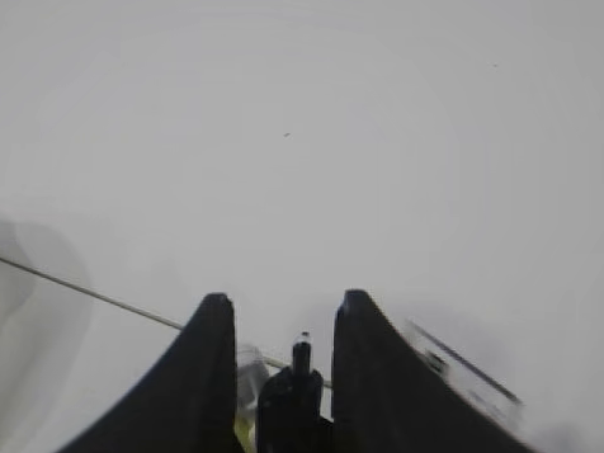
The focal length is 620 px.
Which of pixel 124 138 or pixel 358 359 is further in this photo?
pixel 124 138

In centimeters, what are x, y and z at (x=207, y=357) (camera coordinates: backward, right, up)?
(-9.2, -1.4, -1.9)

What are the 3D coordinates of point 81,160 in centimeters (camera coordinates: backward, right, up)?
(-46.2, -16.5, 4.9)

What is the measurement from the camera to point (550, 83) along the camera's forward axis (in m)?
0.43

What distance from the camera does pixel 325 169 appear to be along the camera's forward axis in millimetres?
405

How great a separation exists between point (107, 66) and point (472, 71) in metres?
0.33

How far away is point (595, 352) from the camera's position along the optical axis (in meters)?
0.28

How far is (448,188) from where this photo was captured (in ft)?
1.22

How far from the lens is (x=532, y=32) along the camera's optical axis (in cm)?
48.4

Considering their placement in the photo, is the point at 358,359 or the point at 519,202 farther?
the point at 519,202

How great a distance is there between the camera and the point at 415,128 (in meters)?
0.42

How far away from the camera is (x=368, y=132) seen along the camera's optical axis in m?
0.43

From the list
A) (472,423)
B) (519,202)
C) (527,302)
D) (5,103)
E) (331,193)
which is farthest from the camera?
(5,103)

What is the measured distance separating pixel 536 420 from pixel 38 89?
0.48 m

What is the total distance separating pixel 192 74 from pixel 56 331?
10.38 inches

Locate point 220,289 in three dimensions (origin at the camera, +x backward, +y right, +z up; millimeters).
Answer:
(-348, -45, -35)

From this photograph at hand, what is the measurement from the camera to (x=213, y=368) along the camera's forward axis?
91 mm

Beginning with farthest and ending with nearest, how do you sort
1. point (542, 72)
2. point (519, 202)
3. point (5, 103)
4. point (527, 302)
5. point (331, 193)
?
point (5, 103)
point (542, 72)
point (331, 193)
point (519, 202)
point (527, 302)

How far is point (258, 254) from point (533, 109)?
0.21m

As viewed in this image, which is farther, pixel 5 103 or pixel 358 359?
pixel 5 103

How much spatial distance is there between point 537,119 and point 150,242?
260 millimetres

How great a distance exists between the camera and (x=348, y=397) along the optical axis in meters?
0.10

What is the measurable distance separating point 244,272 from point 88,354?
9.2 cm
